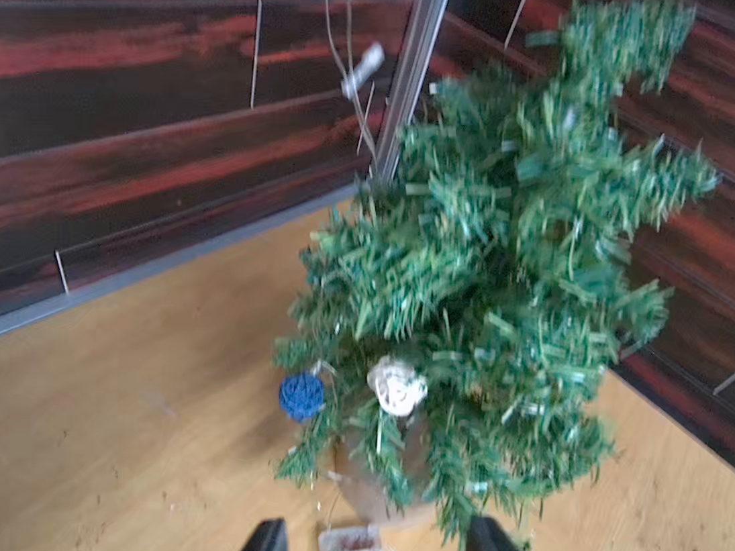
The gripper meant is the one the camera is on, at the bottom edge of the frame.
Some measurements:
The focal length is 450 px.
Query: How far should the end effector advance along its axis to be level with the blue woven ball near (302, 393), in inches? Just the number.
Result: 6.9
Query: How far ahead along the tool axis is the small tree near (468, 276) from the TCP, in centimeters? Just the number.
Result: 15.2
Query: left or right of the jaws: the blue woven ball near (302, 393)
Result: left
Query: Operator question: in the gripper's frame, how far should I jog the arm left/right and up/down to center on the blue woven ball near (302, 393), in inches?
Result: left 1.7, down 4.2
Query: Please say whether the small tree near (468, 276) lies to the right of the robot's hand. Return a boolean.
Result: True
